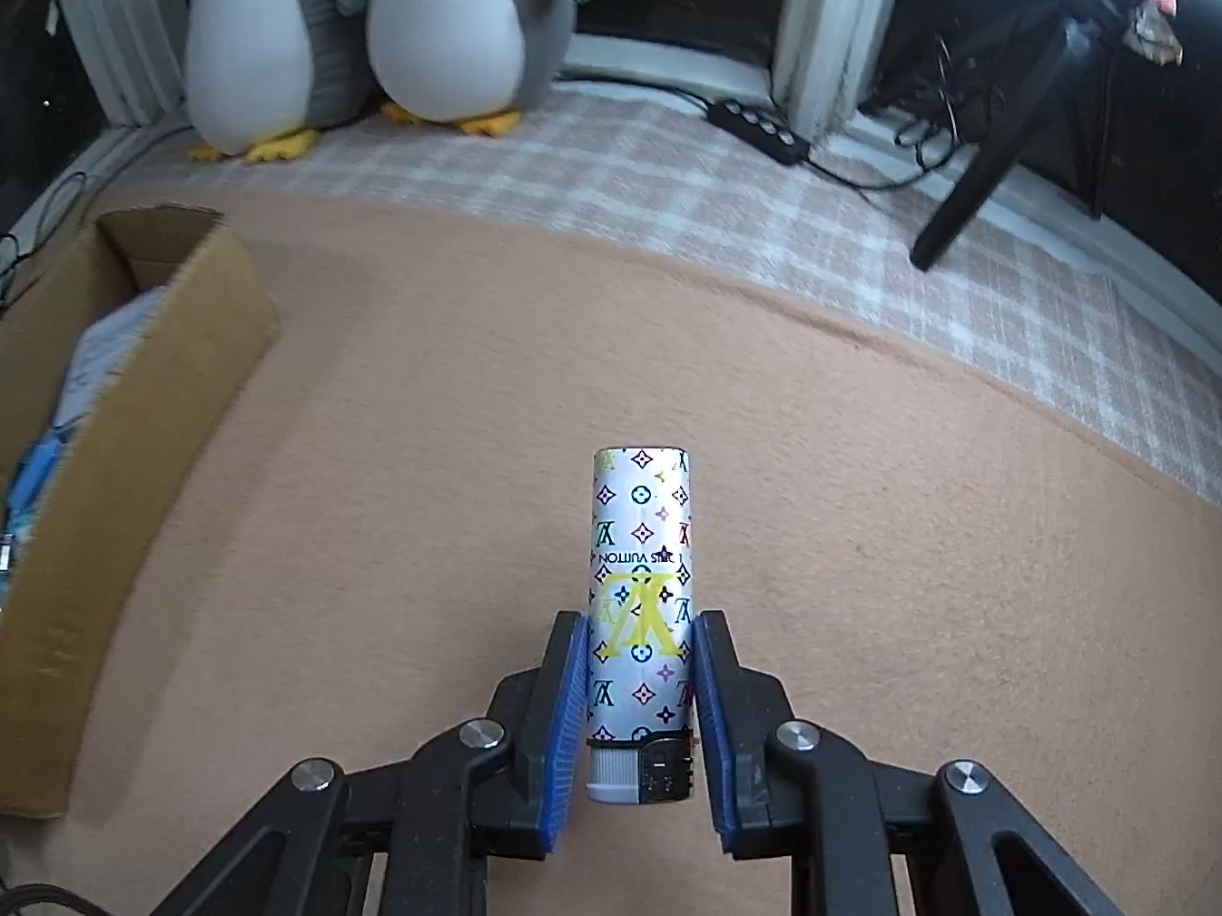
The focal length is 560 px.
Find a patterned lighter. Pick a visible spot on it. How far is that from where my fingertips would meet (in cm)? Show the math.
Where the fingertips would meet: pixel (643, 638), depth ≈ 12.9 cm
Patterned lighter: pixel (640, 597), depth ≈ 11.3 cm
Ahead = object depth − fingertip depth = 11.3 − 12.9 = -1.6 cm
Right of the fingertips ≈ -0.1 cm
Down from the fingertips ≈ -1.3 cm
Distance = √(ahead² + right² + down²) = √((-1.6)² + (-0.1)² + (-1.3)²) = 2.1 cm
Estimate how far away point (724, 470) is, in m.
0.183
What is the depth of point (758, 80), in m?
0.289
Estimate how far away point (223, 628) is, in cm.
15.0
